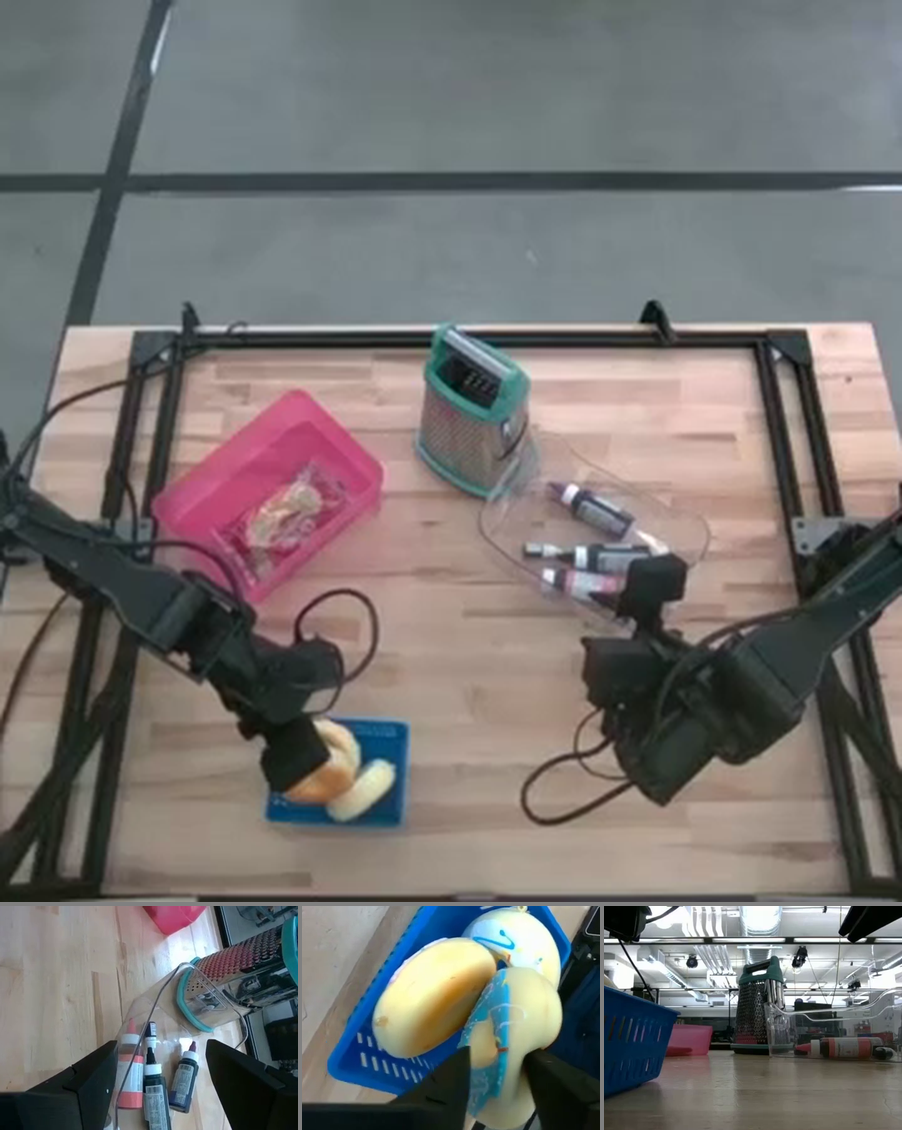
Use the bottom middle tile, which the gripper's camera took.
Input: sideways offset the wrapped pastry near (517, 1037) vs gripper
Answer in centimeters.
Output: right 0.5
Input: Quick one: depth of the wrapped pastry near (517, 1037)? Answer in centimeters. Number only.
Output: 9.2
